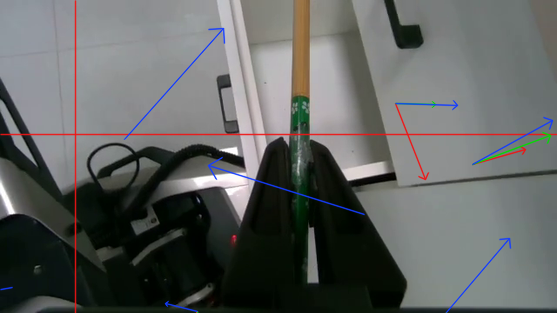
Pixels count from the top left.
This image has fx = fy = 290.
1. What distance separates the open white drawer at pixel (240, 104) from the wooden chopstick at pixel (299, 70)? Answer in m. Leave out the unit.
0.246
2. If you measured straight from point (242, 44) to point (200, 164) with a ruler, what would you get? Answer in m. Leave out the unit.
0.355
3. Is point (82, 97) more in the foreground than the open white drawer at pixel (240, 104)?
No.
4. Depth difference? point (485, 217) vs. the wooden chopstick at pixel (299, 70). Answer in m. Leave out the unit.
0.108
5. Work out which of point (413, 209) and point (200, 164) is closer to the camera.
point (413, 209)
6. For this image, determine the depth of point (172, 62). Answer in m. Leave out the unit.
0.918
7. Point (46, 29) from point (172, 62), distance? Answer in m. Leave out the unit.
0.449
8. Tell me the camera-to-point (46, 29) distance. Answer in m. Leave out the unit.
0.940
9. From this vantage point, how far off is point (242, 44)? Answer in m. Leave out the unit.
0.408
